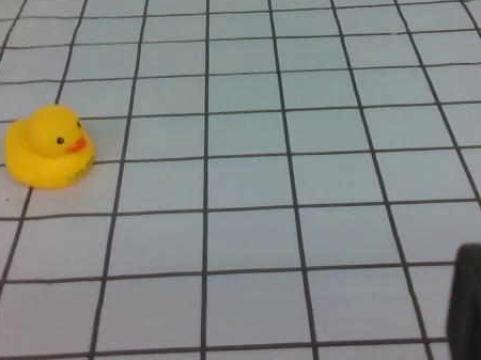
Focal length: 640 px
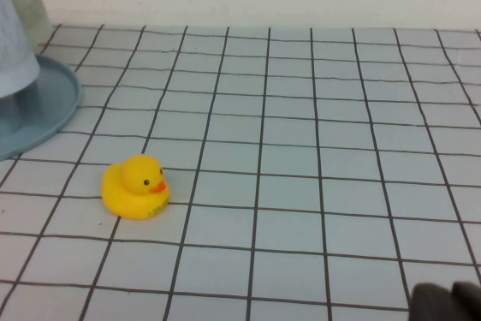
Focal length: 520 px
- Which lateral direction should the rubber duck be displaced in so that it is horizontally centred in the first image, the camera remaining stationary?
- Right.
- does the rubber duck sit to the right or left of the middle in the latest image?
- Left.
